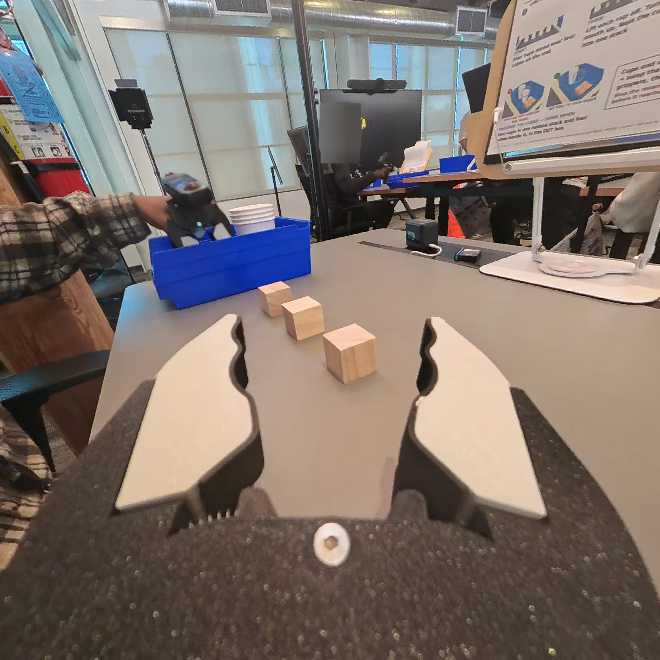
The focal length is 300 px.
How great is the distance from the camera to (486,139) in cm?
47.8

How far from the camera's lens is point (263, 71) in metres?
4.583

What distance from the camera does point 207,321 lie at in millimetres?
466

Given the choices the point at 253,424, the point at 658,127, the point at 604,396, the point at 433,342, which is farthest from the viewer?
the point at 658,127

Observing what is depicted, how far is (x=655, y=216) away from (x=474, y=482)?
0.522 m

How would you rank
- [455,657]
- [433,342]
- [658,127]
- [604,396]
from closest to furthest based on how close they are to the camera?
[455,657], [433,342], [604,396], [658,127]

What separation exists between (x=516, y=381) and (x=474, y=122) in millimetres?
1579

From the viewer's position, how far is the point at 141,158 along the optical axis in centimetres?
410.3

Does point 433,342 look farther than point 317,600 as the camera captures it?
Yes

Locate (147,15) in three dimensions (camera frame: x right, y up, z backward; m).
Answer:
(-2.200, 3.787, -3.739)

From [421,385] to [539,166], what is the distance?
462 millimetres

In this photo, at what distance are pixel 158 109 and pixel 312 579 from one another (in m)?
5.650

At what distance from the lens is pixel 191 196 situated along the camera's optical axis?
0.447 m

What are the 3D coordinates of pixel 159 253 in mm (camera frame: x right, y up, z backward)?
(-263, 117, -469)

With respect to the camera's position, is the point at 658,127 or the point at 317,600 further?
the point at 658,127

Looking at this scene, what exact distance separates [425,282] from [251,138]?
541.3cm

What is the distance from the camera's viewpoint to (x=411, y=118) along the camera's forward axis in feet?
14.620

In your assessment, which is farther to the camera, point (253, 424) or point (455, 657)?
point (253, 424)

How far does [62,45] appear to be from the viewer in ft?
10.402

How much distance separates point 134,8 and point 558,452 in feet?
18.877

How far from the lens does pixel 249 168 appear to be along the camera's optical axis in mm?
4965

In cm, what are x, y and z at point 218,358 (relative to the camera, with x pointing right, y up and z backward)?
(-3.6, -1.0, -9.7)

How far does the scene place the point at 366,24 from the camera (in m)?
4.299
